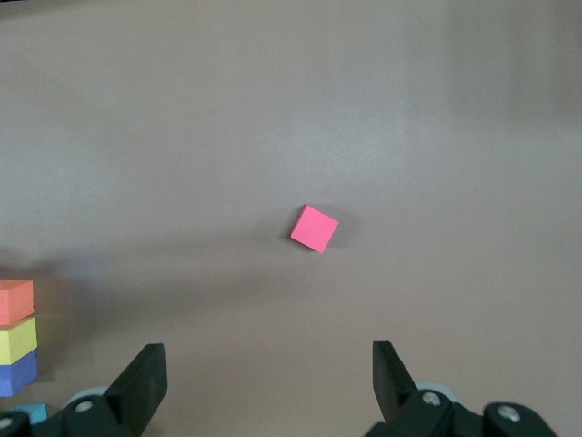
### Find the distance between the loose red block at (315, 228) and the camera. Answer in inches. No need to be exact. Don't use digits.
Twenty-three inches

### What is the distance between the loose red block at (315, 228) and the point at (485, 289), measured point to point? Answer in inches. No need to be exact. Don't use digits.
Fourteen inches

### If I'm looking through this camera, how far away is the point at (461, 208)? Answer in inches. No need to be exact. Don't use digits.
Twenty-five inches

